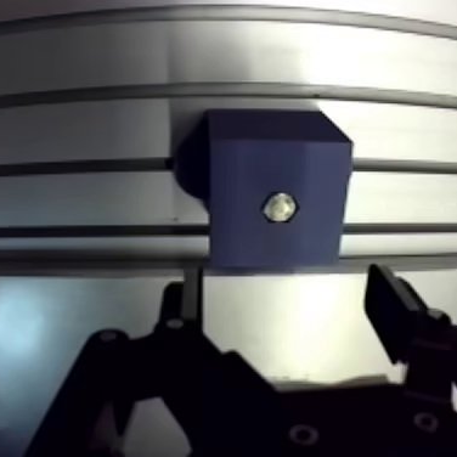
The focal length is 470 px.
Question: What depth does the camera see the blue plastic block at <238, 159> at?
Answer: 23.4 cm, roughly.

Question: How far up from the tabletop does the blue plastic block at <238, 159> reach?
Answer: Its top is 6.9 cm up.

